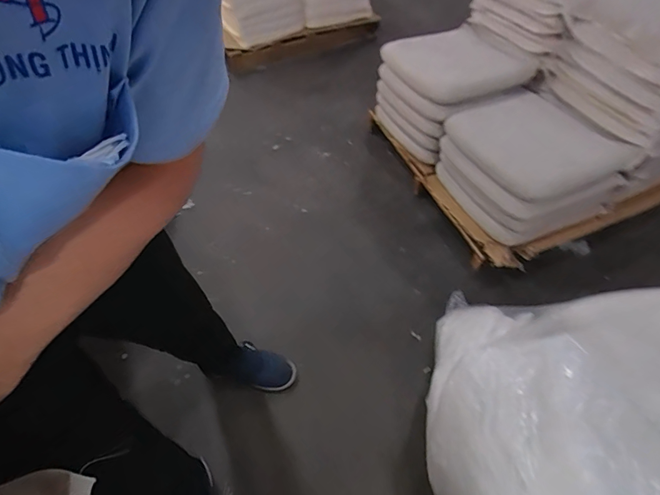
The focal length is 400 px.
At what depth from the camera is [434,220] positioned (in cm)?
154.8

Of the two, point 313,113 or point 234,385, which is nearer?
point 234,385

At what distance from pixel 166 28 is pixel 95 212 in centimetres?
16.9

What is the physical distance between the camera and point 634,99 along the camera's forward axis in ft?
3.821

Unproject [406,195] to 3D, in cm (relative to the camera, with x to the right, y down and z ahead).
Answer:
(32.0, -21.5, 166.3)

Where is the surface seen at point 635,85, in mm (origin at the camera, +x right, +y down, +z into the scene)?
(869, -462, 1133)

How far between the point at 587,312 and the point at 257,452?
0.878 metres

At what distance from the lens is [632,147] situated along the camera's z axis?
122.0 centimetres

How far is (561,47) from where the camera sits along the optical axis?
1322 millimetres

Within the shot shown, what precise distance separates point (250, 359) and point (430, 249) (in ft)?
2.583

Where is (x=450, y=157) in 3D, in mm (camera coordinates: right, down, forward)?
(416, -312, 1375)

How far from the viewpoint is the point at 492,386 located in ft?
2.363

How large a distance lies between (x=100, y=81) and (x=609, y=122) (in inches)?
60.69

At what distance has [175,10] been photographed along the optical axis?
0.222m

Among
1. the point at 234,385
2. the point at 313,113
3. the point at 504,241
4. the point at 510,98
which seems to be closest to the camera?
the point at 234,385

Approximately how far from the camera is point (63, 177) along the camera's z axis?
0.202m

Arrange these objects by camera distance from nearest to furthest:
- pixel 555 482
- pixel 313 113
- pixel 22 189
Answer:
1. pixel 22 189
2. pixel 555 482
3. pixel 313 113

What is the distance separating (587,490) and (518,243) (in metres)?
0.772

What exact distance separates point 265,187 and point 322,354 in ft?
2.646

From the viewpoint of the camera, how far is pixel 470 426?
0.710 metres

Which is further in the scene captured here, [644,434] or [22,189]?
[644,434]

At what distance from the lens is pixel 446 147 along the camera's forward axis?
138.0 cm

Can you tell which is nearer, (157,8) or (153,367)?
(157,8)
